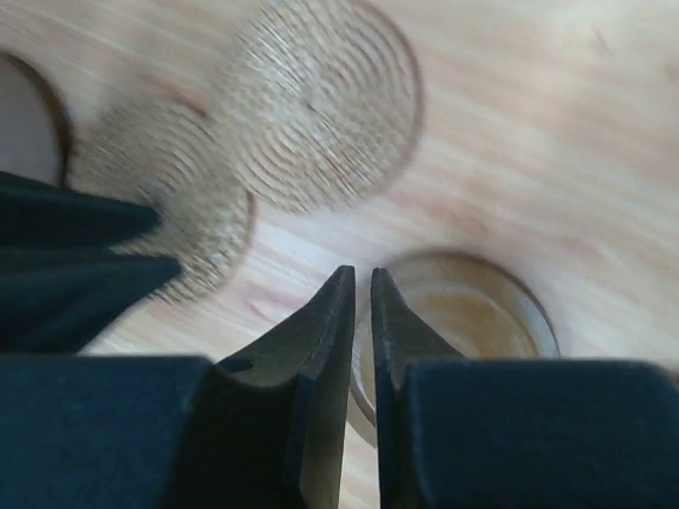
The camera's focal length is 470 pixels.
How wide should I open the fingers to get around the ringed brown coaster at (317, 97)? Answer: About 10.0 centimetres
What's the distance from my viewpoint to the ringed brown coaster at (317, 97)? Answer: About 21.9 centimetres
